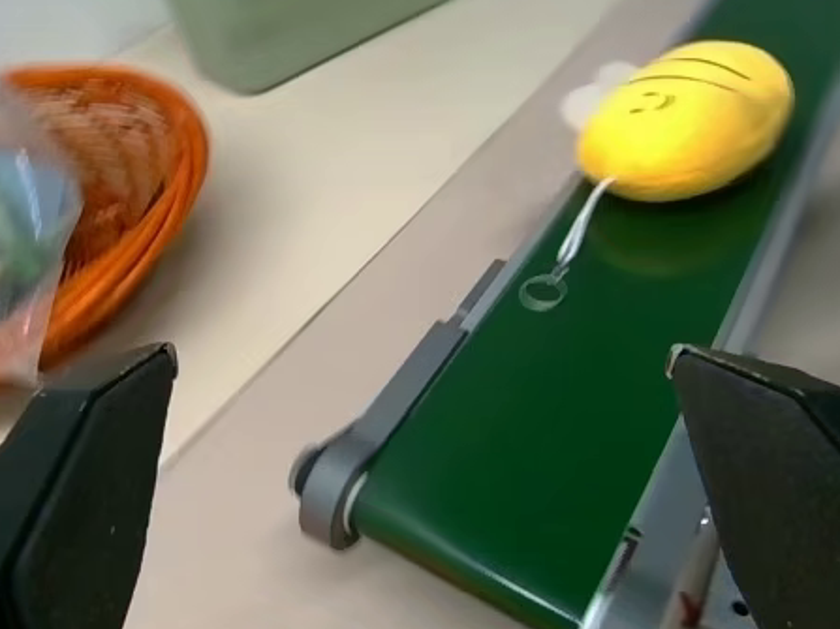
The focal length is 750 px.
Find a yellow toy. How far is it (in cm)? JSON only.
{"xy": [694, 119], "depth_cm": 29.5}
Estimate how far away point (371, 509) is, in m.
0.245
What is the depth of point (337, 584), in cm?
28.4
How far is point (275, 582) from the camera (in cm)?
28.7
